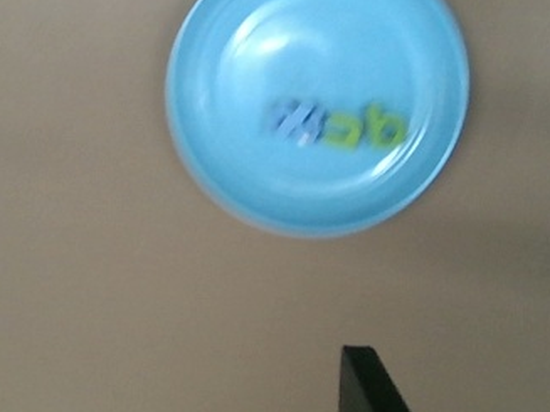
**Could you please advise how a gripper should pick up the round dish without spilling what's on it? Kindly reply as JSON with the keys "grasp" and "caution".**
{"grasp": "Pinch the rim gently from one side", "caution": "Keep it level and lift slowly so the small pieces on it don't slide off"}

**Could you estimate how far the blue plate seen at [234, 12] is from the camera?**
44.6 cm

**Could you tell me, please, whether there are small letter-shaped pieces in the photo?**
Yes, there are small letter-shaped pieces in the photo.

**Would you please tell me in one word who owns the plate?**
Unknown

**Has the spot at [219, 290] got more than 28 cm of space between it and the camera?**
yes

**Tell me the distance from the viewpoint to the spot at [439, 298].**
49.7 cm

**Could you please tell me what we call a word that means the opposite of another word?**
An antonym

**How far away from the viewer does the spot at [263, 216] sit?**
47.0 cm

